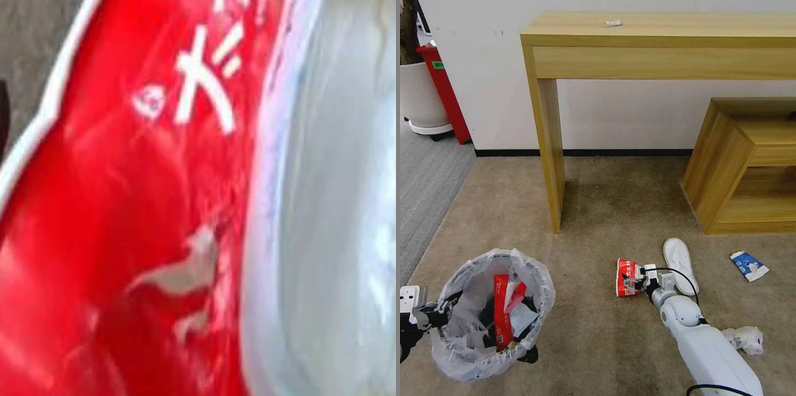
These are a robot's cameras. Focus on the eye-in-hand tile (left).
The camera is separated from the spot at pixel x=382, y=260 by 0.124 meters.
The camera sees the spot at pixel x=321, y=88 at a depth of 0.113 meters.
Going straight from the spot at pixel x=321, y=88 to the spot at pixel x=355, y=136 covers 0.012 meters.
